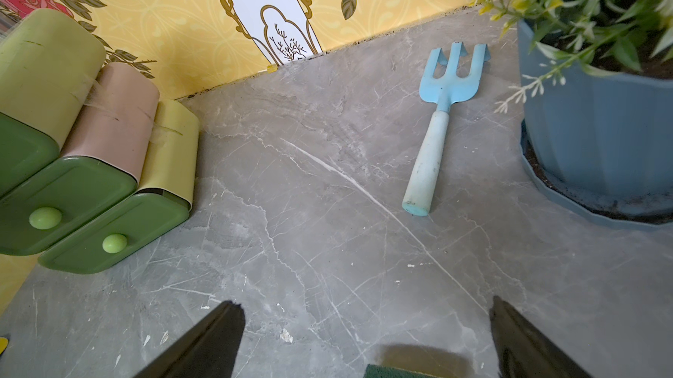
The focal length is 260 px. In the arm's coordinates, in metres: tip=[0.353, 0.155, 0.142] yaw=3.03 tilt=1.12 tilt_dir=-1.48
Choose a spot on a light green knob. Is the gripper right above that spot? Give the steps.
Light green knob: at (114, 242)
Going straight down, the gripper lands at: (428, 340)
Offset right in the picture: about -0.396 m
Offset up in the picture: about 0.108 m
Picture right, in the arm's axes = (cos(yaw), sin(yaw)) = (cos(3.03), sin(3.03)) = (-0.994, 0.111)
Picture up, in the arm's axes = (-sin(yaw), cos(yaw)) = (-0.111, -0.994)
Move = offset right * picture right + offset up * picture up = -0.396 * (-0.994, 0.111) + 0.108 * (-0.111, -0.994) = (0.382, -0.151) m
New position = tip + move = (0.353, 0.155) + (0.382, -0.151) = (0.735, 0.004) m
Distance to move = sqrt(0.382^2 + (-0.151)^2) = 0.411 m
Lined up (within 0.02 m)? 0.411 >= 0.02, so no
